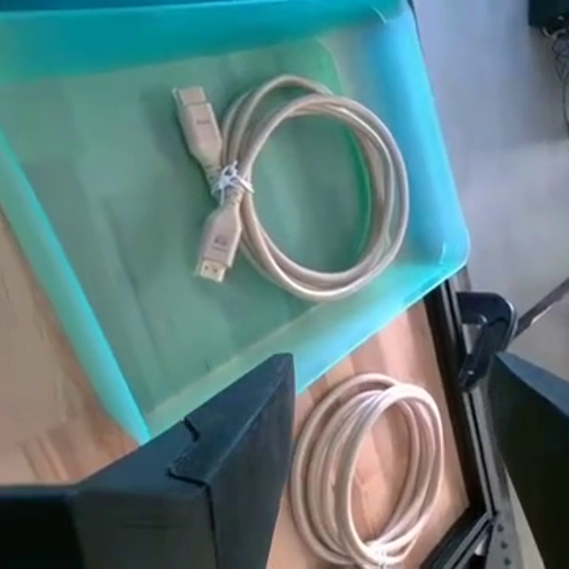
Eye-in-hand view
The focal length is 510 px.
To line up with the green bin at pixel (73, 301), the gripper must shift left.
